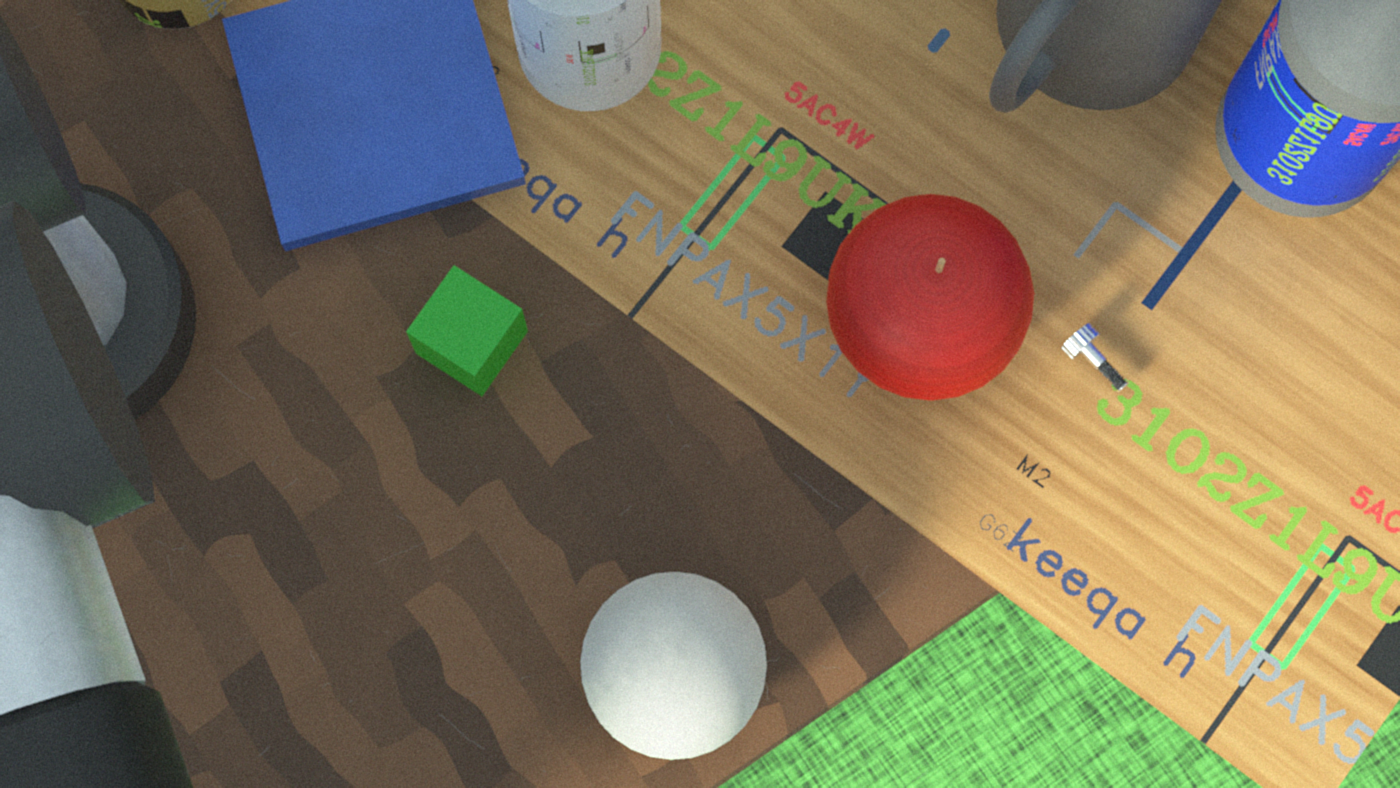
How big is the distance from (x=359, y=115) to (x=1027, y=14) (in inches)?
10.29

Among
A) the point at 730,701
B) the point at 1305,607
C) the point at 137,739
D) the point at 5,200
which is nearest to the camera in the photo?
the point at 137,739

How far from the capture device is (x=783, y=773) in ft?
4.959

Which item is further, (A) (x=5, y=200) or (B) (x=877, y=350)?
(B) (x=877, y=350)

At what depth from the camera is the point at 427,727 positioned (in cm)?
87.4

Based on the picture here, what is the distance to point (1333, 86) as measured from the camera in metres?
0.808

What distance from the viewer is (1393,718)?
152.0 cm

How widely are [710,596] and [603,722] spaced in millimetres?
59

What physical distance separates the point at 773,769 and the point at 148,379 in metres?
0.727

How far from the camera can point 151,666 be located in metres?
0.880

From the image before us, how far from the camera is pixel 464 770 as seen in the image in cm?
87.0

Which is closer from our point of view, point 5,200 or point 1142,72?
point 5,200

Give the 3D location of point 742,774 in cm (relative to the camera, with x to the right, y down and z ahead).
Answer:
(2.7, 24.4, 151.1)

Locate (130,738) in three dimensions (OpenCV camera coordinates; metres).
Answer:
(-0.116, 0.070, 0.479)

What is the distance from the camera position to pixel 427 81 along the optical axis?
92.6 centimetres

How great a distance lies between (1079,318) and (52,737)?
0.531 m

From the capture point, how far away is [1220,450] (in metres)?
0.900
